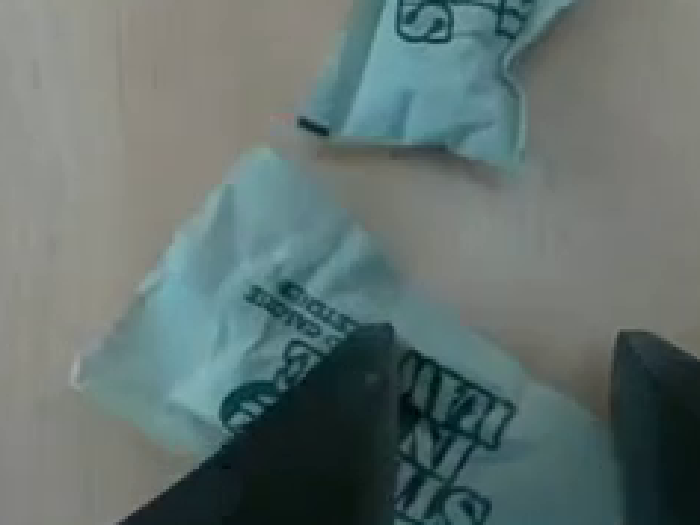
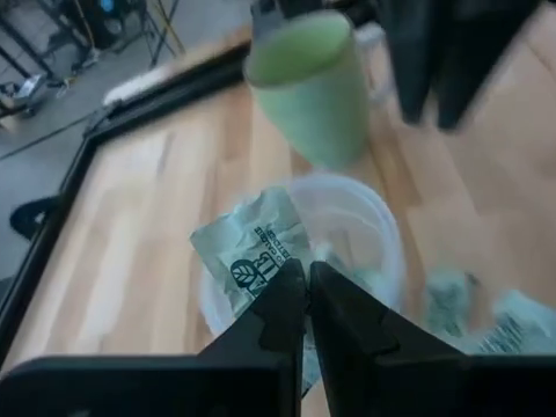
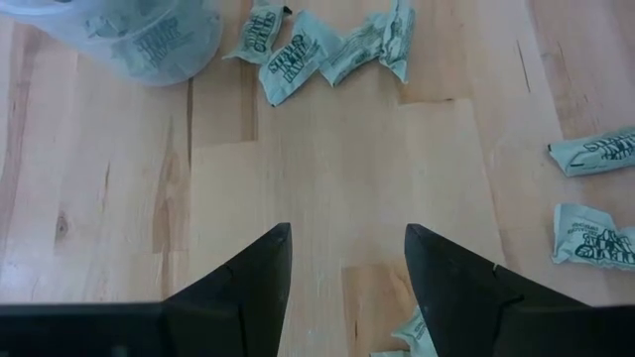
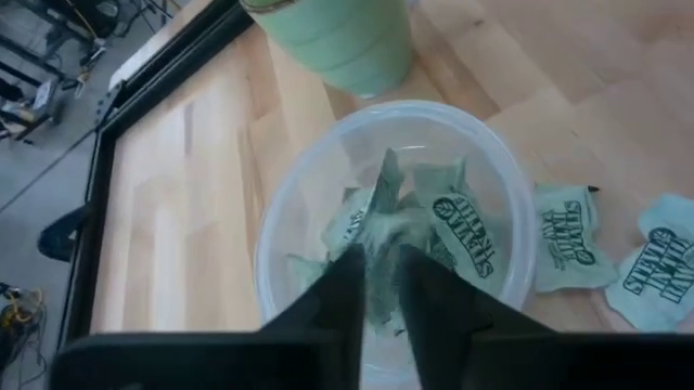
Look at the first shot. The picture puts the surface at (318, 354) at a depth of 0.11m.
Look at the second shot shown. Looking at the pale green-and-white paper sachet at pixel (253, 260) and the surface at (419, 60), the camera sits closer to the pale green-and-white paper sachet at pixel (253, 260).
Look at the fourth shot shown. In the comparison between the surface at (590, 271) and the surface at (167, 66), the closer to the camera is the surface at (590, 271).
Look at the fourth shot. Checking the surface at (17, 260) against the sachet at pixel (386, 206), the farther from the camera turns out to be the surface at (17, 260).
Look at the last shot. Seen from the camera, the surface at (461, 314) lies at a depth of 0.06m.
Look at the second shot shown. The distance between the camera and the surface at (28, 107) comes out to 3.45m.
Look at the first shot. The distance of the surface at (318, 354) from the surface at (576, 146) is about 0.04m.
